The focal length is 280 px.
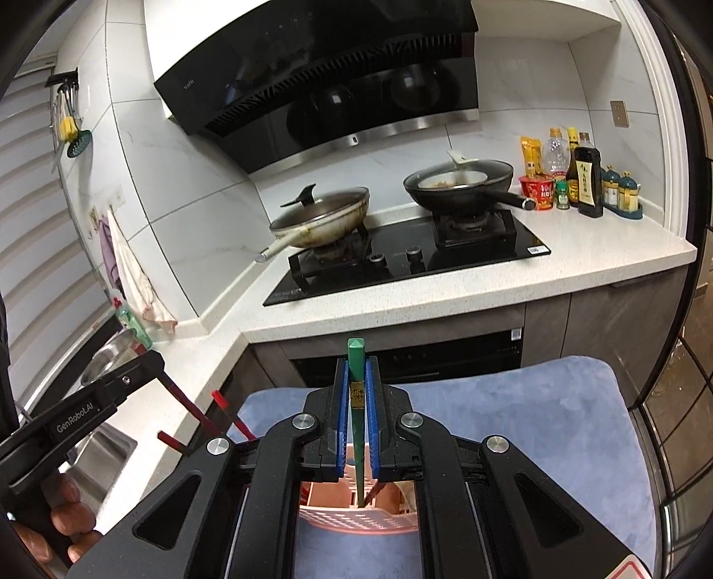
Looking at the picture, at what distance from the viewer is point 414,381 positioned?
67.0cm

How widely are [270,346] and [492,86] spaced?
3.711 feet

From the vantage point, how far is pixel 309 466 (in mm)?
63

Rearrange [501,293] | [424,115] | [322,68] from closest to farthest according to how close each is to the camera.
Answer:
1. [501,293]
2. [322,68]
3. [424,115]

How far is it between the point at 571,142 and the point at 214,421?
1.28 metres

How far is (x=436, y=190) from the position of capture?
61.6 centimetres

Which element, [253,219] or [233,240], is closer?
[233,240]

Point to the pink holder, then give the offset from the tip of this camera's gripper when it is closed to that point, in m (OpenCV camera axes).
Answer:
[356, 521], offset (-0.003, 0.184, 0.078)

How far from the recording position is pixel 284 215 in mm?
815

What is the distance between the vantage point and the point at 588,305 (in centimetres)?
47.4

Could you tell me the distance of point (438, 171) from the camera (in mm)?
781

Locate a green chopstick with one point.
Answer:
(356, 414)

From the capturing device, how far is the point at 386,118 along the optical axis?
2.496ft

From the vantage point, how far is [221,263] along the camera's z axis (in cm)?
80.9

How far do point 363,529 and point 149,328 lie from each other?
923mm

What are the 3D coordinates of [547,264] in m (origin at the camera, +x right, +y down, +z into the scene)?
(0.411, -0.075, 0.496)

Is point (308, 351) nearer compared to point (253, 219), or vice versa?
point (308, 351)

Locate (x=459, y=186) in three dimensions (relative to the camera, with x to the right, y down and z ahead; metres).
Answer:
(0.239, -0.266, 0.584)

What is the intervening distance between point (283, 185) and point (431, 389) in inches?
37.70
